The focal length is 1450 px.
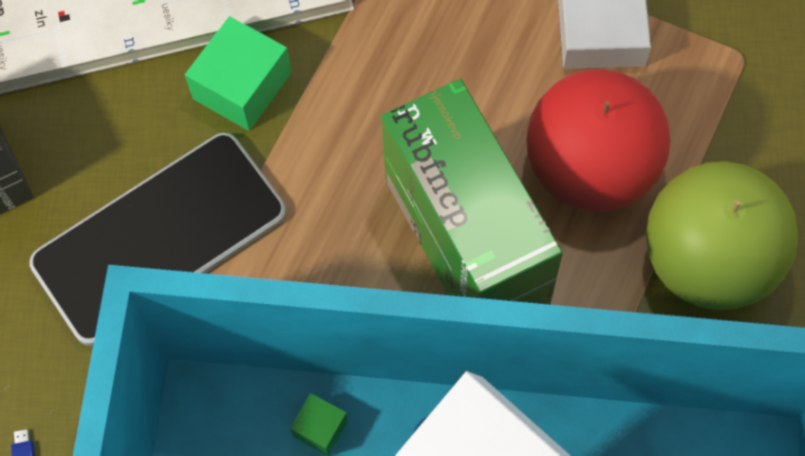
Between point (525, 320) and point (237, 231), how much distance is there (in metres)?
0.214

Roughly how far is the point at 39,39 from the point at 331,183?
20.2 cm

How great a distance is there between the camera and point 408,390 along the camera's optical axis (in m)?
0.816

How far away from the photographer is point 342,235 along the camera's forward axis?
85.4 cm

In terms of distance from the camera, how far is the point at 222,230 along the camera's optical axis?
0.848 meters

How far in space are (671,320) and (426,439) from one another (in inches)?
5.30

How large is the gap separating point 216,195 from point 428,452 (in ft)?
0.827

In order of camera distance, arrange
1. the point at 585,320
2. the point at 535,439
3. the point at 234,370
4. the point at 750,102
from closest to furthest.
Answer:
the point at 535,439, the point at 585,320, the point at 234,370, the point at 750,102

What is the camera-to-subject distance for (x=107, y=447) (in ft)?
2.297

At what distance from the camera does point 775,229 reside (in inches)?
30.51

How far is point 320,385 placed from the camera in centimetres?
81.8

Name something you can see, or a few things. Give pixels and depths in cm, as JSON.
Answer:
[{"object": "block", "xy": [319, 424], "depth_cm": 78.9}, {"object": "phone", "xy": [160, 228], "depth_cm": 84.9}]

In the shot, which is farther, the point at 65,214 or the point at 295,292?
the point at 65,214

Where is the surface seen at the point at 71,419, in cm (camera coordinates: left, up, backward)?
(18.6, -10.8, -81.8)

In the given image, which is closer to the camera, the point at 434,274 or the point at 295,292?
the point at 295,292

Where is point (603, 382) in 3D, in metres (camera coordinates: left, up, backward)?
(-0.108, -0.083, -0.780)

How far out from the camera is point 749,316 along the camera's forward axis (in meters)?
0.833

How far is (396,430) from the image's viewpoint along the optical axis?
80.7 cm
